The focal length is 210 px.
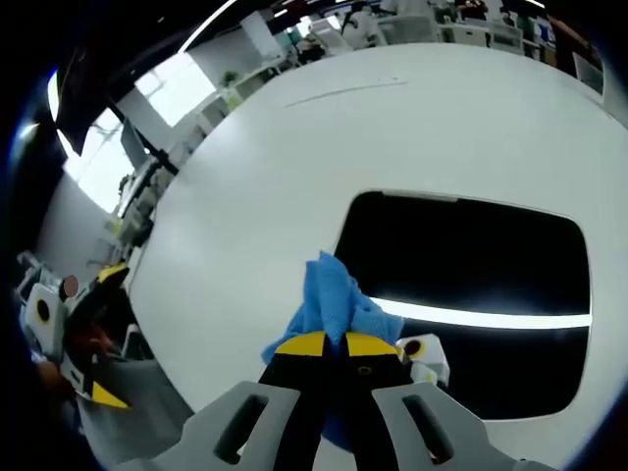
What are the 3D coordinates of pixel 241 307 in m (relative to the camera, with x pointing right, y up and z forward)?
(-0.079, -0.064, 0.180)

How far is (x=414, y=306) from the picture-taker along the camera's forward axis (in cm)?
11.9

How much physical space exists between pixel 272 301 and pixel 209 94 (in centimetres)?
588.2

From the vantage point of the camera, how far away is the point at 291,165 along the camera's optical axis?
10.32 inches

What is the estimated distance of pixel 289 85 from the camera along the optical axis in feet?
1.84

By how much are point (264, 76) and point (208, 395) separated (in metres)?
4.69

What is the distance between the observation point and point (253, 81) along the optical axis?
9.681ft

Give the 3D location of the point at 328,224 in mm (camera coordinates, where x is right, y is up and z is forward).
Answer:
(4, 15, 187)

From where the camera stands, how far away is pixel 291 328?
0.423 ft

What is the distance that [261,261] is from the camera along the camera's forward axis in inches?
7.80

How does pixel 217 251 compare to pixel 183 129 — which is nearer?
pixel 217 251

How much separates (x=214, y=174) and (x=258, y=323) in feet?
1.15

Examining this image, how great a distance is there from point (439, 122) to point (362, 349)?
10.34 inches

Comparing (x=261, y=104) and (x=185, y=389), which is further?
(x=261, y=104)

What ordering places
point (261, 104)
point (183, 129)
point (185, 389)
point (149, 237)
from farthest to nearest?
point (183, 129)
point (261, 104)
point (149, 237)
point (185, 389)

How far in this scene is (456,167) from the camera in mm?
161

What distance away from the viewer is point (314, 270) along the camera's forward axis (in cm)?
13.5

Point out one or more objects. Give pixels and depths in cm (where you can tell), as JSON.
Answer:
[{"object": "dark mirror", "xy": [471, 285]}, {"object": "blue cleaning cloth", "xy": [330, 299], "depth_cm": 11.9}, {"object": "white table", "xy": [294, 167], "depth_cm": 25.7}]
